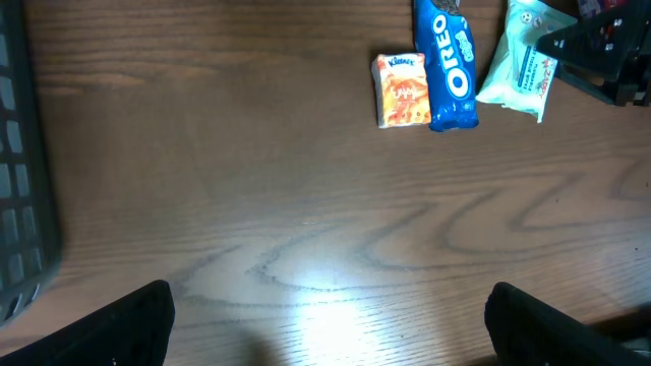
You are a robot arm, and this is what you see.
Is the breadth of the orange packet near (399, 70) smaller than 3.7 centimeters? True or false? false
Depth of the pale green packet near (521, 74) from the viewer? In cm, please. Looks like 36.4 centimeters.
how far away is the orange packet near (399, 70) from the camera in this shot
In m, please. Depth: 0.339 meters.
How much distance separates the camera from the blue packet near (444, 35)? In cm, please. 33.7 centimeters.
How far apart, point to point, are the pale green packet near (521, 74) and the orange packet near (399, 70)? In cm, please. My estimate is 14.4 centimeters.
